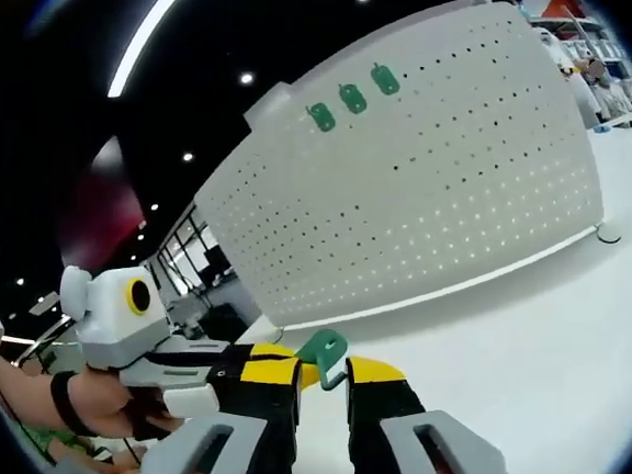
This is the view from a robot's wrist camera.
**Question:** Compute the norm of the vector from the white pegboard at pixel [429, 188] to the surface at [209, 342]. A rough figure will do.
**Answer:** 30 cm

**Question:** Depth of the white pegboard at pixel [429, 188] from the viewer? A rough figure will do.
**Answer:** 27 cm

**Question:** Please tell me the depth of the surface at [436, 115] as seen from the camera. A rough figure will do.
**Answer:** 23 cm

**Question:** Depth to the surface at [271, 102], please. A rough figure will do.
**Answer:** 253 cm

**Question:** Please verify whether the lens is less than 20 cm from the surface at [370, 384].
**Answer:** yes

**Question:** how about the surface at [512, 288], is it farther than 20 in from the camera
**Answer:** no

